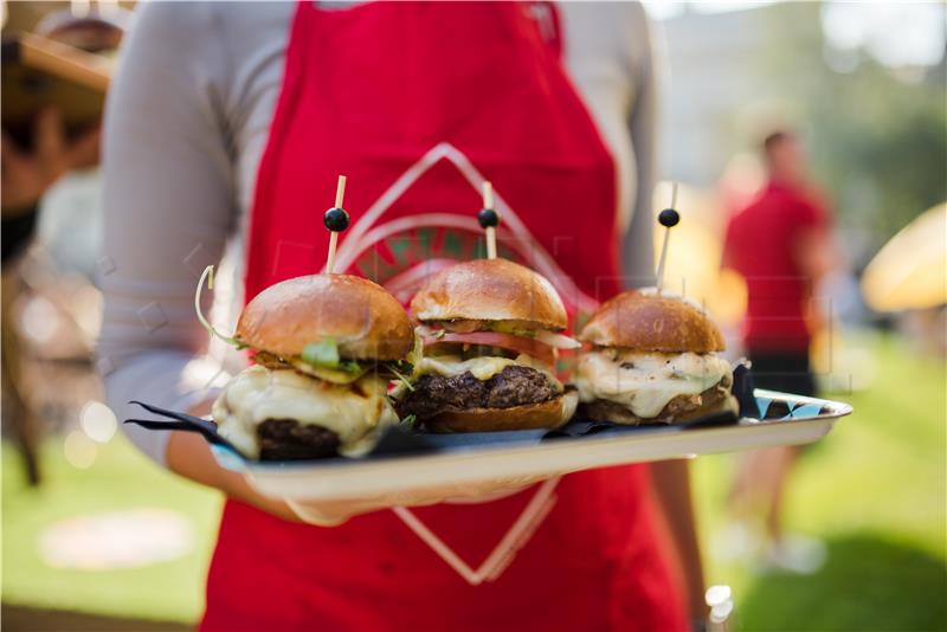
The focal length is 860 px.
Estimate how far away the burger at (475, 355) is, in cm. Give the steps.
Endpoints: (393, 396), (577, 396)
Physical span: about 9.6 cm
Apparent span = 577 - 393 = 184 px
Distance = focal length * physical span / apparent span = 860 * 9.6 / 184 = 44.9 cm
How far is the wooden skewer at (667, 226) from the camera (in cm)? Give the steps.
Endpoints: (675, 182), (659, 290)
Physical span: about 5.9 cm
Apparent span = sqrt((675 - 659)^2 + (290 - 182)^2) = 109 px
Distance = focal length * physical span / apparent span = 860 * 5.9 / 109 = 46.6 cm
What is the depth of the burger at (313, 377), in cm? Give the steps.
Endpoints: (232, 339), (415, 339)
Physical span: about 8.3 cm
Apparent span = 415 - 232 = 183 px
Distance = focal length * physical span / apparent span = 860 * 8.3 / 183 = 39.0 cm
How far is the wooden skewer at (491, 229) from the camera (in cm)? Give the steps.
Endpoints: (487, 181), (493, 259)
Physical span: about 4.2 cm
Apparent span = sqrt((493 - 487)^2 + (259 - 181)^2) = 78 px
Distance = focal length * physical span / apparent span = 860 * 4.2 / 78 = 46.3 cm
